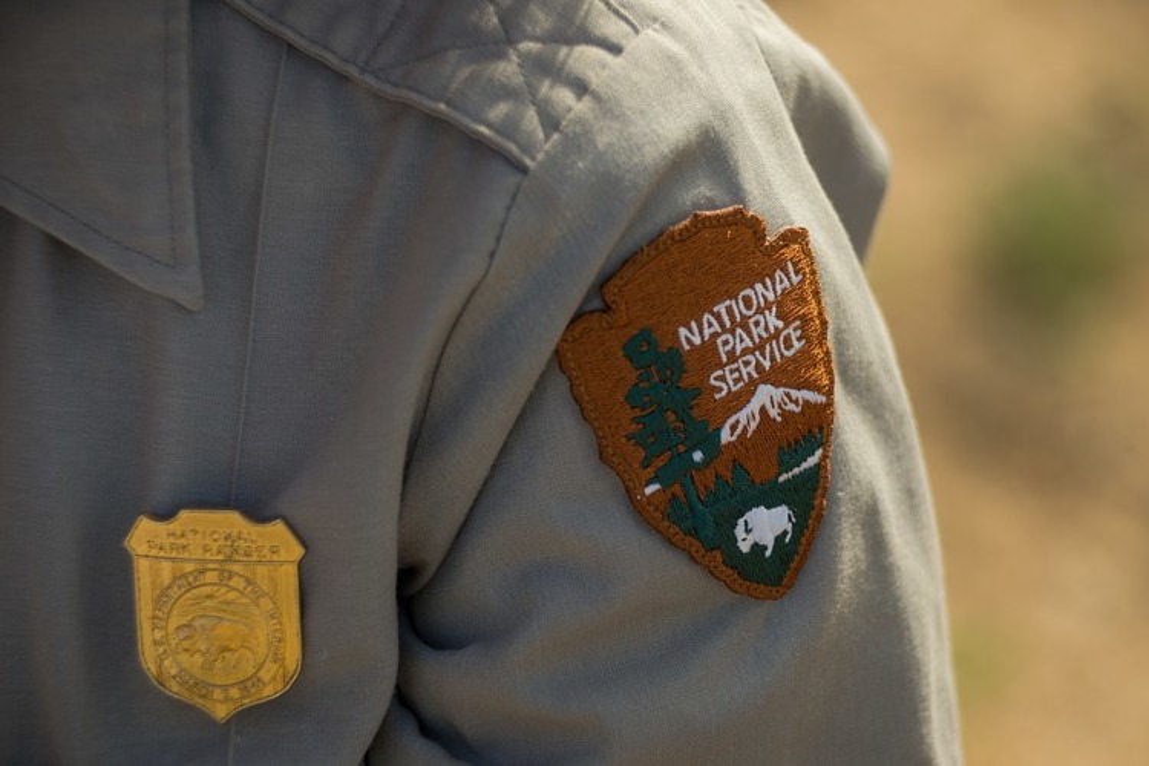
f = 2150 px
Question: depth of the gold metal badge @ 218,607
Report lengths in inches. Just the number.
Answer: 21.7

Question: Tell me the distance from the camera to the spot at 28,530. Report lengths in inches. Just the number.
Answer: 21.4

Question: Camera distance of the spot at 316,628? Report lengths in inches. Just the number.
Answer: 21.5

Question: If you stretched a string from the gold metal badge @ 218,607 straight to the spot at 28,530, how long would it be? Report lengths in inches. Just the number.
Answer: 2.0

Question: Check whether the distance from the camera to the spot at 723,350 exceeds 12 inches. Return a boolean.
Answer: true

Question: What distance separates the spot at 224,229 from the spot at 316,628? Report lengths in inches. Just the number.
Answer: 4.1

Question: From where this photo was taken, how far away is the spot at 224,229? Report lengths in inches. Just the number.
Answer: 21.2

